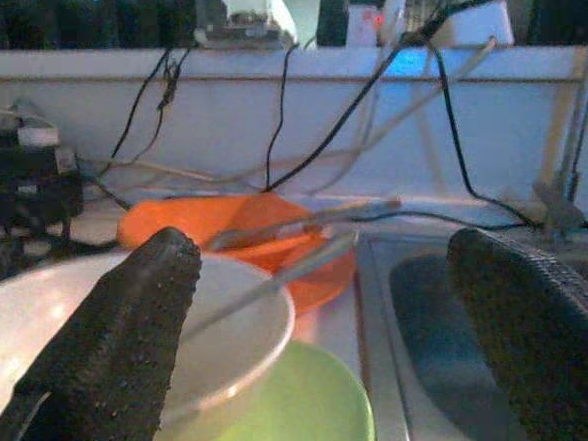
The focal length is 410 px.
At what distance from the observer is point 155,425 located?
0.07 metres

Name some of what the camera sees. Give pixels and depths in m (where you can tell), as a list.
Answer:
- orange plate [256,237]
- white bowl [30,322]: 0.216 m

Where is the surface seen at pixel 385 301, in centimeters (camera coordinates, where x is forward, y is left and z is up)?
(37.4, -8.4, -7.4)

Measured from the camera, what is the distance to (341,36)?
574 millimetres

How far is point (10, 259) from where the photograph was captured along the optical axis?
395mm

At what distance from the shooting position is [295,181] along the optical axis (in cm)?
59.4

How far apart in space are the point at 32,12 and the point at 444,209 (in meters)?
0.68

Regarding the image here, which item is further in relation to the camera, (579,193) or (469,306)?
(579,193)

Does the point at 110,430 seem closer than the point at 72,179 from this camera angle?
Yes

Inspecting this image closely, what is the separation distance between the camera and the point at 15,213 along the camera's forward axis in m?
0.49

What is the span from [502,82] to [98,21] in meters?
0.58

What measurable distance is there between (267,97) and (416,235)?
0.27m

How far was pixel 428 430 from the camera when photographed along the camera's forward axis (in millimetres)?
224

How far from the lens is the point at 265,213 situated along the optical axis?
1.503 ft

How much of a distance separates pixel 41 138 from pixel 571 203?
70.0cm

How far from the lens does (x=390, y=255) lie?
0.48 m

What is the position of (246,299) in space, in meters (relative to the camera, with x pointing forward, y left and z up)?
(0.229, 0.027, -0.044)

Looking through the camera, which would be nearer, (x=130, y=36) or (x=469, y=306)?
(x=469, y=306)
